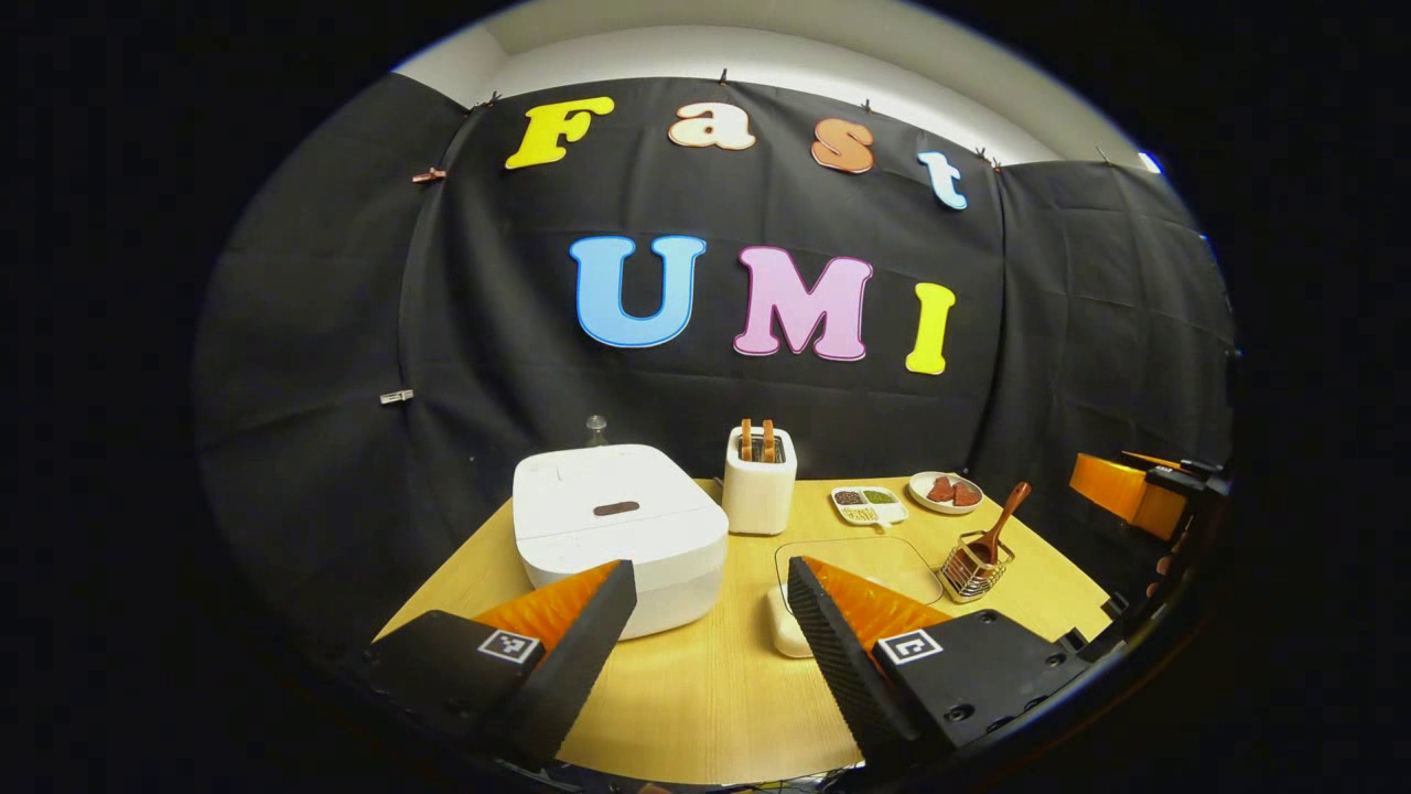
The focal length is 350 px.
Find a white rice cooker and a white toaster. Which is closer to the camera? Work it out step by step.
White rice cooker: pixel (618, 542), depth ~ 29.6 cm
White toaster: pixel (761, 484), depth ~ 56.8 cm
Depths: 29.6 < 56.8
Answer: white rice cooker
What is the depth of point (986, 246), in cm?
70.4
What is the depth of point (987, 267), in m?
0.715
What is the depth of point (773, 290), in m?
0.808
